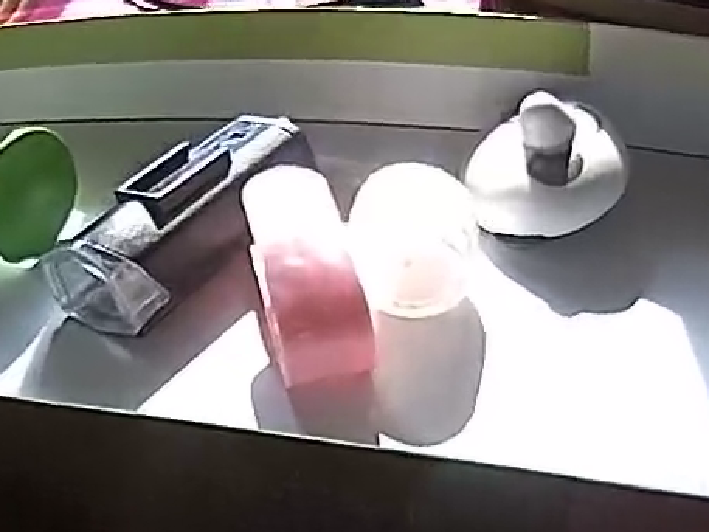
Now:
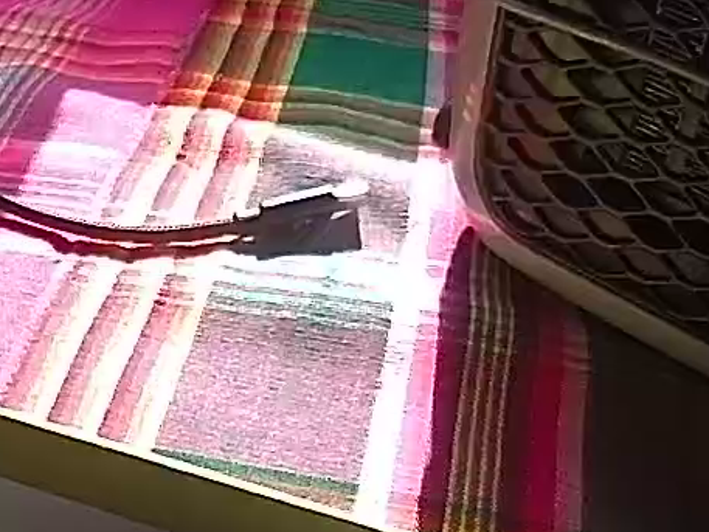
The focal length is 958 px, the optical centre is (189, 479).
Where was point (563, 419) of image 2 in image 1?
hidden
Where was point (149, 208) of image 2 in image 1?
[292, 3]
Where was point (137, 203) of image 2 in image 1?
[283, 3]
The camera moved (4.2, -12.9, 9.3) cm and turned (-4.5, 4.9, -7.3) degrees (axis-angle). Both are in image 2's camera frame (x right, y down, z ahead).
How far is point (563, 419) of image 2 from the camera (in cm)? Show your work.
In image 1: hidden, so can't triangulate
Estimated depth ≈ 16.6 cm
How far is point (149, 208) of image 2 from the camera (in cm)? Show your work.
In image 1: (292, 3)
Lens distortion: too large to triangulate
Estimated depth ≈ 20.7 cm
